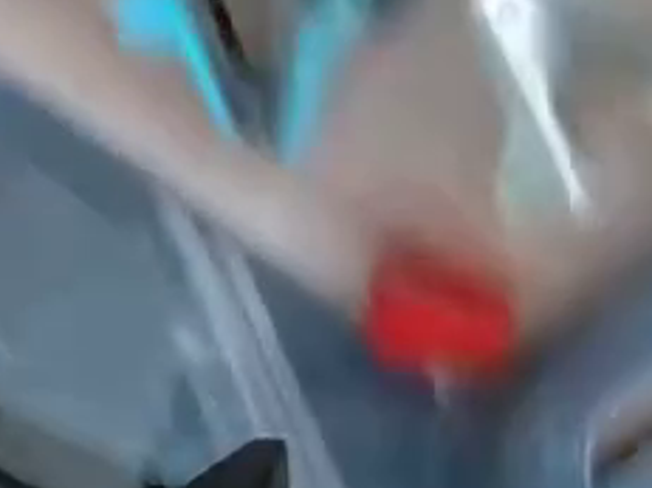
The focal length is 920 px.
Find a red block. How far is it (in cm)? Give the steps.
Position in the image: (444, 317)
Edge pixels: (369, 304), (513, 328)
Size in pixels = √((513 − 369)² + (328 − 304)²) = 146 px
Real size ≈ 4.2 cm
Distance = focal length × real size / size in pixels = 920 × 4.2 / 146 = 26.5 cm
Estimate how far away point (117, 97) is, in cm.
23.6
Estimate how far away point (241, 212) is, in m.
0.254
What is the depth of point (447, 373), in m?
0.276
